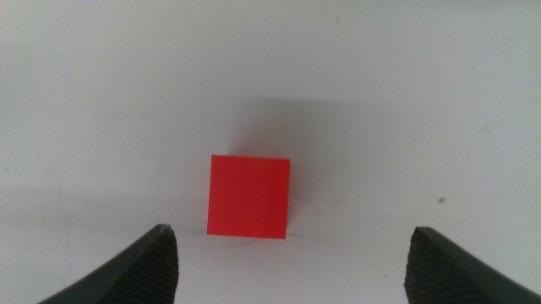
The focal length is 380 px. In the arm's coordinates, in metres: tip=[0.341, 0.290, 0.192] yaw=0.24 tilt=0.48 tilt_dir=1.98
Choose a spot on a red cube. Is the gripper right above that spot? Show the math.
Red cube: pixel (248, 178)
Going straight down, the gripper lands at: (300, 220)
Gap right in the picture ~ -0.024 m
Gap up in the picture ~ 0.027 m
Picture right, in the arm's axes = (cos(yaw), sin(yaw)) = (cos(0.24), sin(0.24)) = (0.971, 0.238)
Picture up, in the arm's axes = (-sin(yaw), cos(yaw)) = (-0.238, 0.971)
Move = gap right * picture right + gap up * picture up = -0.024 * (0.971, 0.238) + 0.027 * (-0.238, 0.971) = (-0.030, 0.021) m
Target = tip + move = (0.341, 0.290) + (-0.030, 0.021) = (0.311, 0.311) m
Distance to move = sqrt((-0.030)**2 + 0.021**2) = 0.037 m
Lined up (within 0.02 m)? 0.037 >= 0.02, so no
